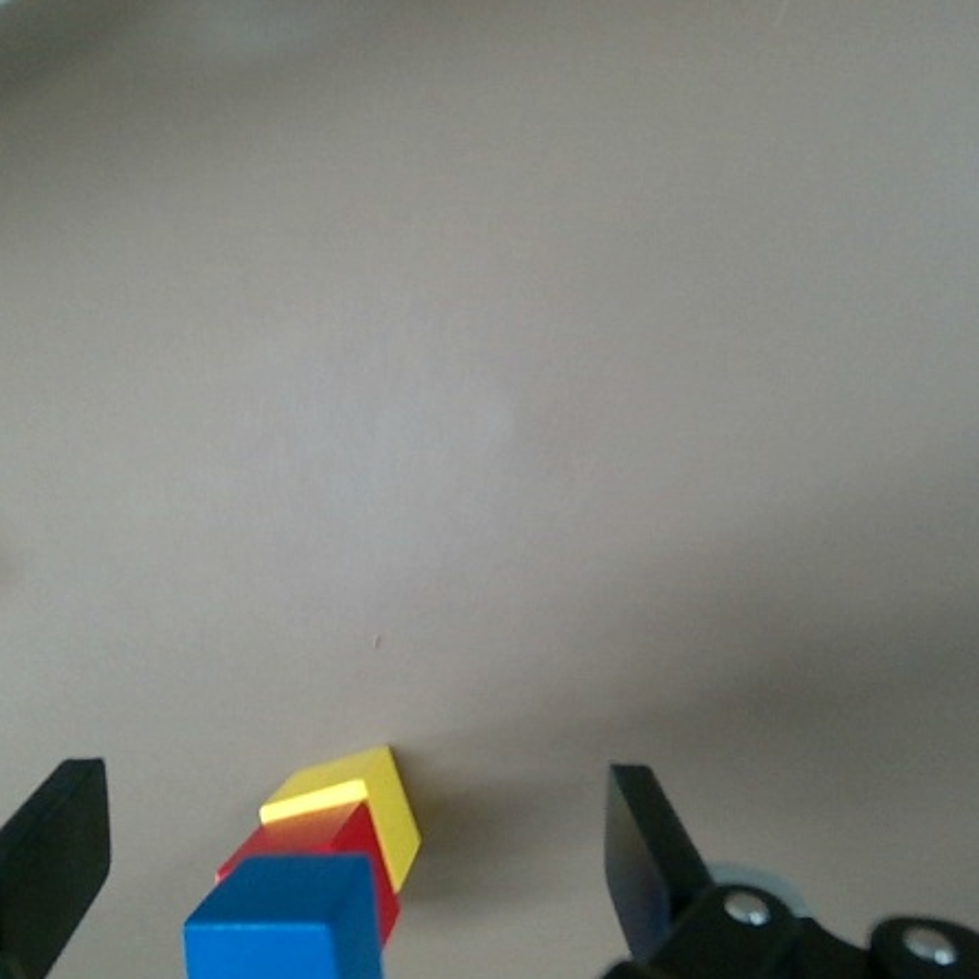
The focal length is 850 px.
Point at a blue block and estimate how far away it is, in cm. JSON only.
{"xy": [288, 929], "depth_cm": 24.3}
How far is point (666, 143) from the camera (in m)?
0.376
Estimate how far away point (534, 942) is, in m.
0.385
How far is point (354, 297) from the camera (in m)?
0.401
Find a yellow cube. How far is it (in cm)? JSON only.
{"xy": [365, 775], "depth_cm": 36.1}
